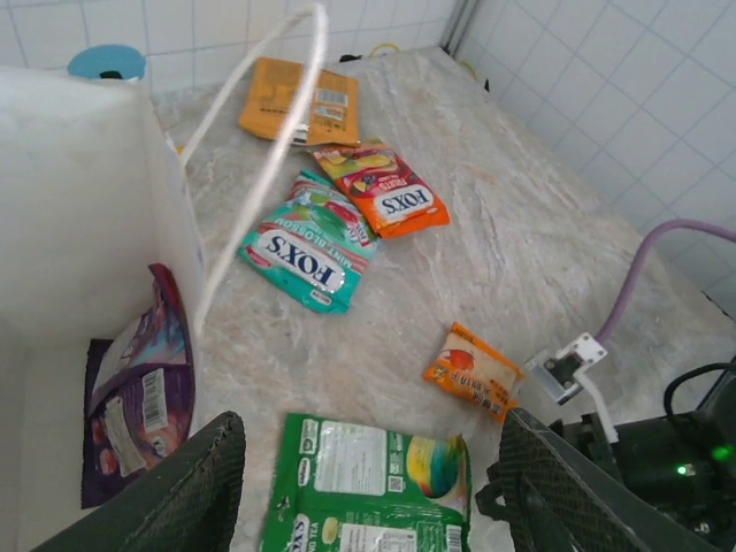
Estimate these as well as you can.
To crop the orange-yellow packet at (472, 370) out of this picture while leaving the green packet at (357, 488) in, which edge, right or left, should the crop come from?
right
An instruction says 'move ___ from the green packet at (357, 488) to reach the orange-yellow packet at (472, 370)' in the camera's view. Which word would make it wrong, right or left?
left
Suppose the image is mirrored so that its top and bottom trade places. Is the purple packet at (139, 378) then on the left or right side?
left
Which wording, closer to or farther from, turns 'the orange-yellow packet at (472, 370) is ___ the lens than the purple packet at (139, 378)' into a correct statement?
farther from
